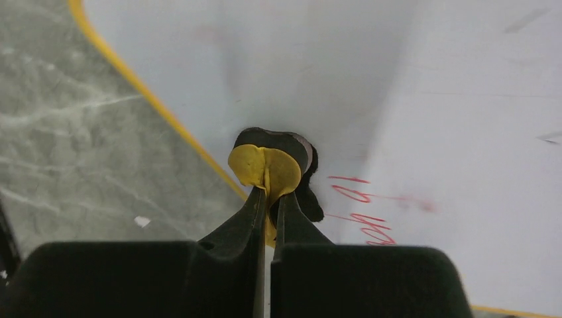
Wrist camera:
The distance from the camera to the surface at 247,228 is 88 millimetres.
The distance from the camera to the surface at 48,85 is 148 millimetres.
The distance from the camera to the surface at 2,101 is 146 millimetres.
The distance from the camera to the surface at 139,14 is 146 millimetres.
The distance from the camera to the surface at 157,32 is 152 millimetres.
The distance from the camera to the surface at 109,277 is 31 millimetres.
